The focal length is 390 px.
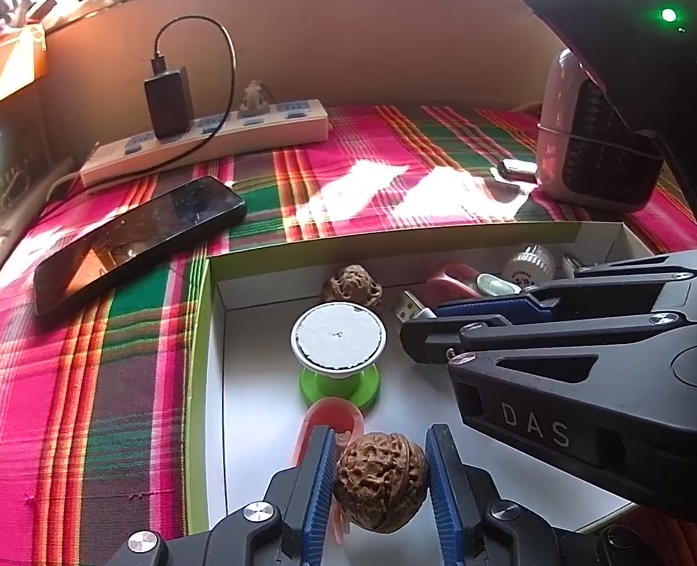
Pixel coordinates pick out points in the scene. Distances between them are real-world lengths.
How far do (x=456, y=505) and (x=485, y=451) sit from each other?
0.07 metres

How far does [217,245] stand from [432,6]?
42.6 cm

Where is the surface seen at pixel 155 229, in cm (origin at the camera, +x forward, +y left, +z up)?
(23.6, 12.8, 3.9)

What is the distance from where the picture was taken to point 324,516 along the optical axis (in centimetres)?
8.3

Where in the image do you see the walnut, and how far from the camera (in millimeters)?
(381, 492), 93 millimeters

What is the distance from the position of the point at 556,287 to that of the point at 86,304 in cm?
24.9

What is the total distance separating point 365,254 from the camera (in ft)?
0.61

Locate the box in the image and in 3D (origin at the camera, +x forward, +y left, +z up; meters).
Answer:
(209,313), at (0.158, 0.059, -0.012)

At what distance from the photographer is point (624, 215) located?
273 mm

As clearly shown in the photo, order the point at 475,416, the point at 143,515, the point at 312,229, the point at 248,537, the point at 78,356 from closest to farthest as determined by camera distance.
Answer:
the point at 248,537, the point at 475,416, the point at 143,515, the point at 78,356, the point at 312,229

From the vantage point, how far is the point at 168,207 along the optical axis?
25.8 cm

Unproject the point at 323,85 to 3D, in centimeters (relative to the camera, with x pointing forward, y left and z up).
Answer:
(46.9, 3.7, 26.2)

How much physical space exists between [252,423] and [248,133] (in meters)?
0.28

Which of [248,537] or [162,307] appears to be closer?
[248,537]

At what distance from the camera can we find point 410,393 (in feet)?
0.51

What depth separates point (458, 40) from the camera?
0.44 meters

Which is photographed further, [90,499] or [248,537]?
[90,499]

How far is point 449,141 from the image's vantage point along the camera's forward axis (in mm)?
369

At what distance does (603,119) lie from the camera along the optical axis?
0.735 feet
